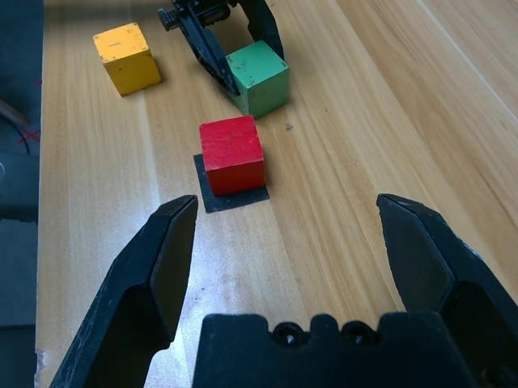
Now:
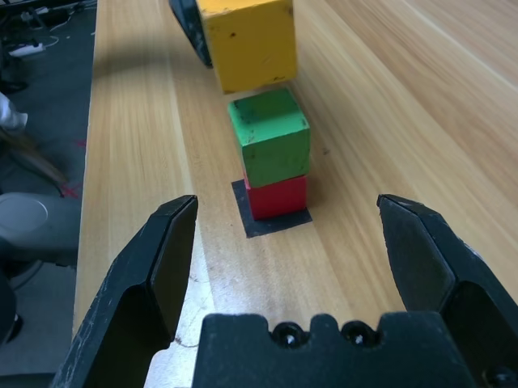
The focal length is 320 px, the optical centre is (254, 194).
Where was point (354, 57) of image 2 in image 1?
[327, 23]
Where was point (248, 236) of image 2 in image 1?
[208, 211]
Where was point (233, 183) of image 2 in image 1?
[195, 157]
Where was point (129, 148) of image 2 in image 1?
[88, 112]
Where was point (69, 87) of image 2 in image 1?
[21, 15]
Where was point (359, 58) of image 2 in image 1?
[332, 24]
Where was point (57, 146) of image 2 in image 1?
[13, 85]
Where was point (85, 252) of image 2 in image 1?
[45, 223]
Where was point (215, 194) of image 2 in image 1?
[177, 167]
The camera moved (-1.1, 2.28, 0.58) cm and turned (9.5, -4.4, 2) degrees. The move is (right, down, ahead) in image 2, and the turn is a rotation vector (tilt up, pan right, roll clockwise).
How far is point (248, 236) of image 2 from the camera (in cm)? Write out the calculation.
Match in image 1: (208, 211)
Lens distortion: small
With the camera's turn undone = (208, 211) rotated by (-9.5, 4.4, -2) degrees = (234, 266)
Parallax in y = 266 - 236 = 30 px
Pixels from centre = 266 - 194 = 72 px
Depth = (focal length * move down - pixels from centre * move ahead) / parallax = (320 * 2.28 - 72 * 0.58) / 30 = (729.6 - 41.76) / 30 = 687.84 / 30 = 22.9 cm
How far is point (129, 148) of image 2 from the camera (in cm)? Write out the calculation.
Match in image 1: (88, 112)
Lens distortion: small
With the camera's turn undone = (88, 112) rotated by (-9.5, 4.4, -2) degrees = (120, 174)
Parallax in y = 174 - 148 = 26 px
Pixels from centre = 174 - 194 = -20 px
Depth = (focal length * move down - pixels from centre * move ahead) / parallax = (320 * 2.28 - (-20) * 0.58) / 26 = (729.6 - (-11.6)) / 26 = 741.2 / 26 = 28.5 cm
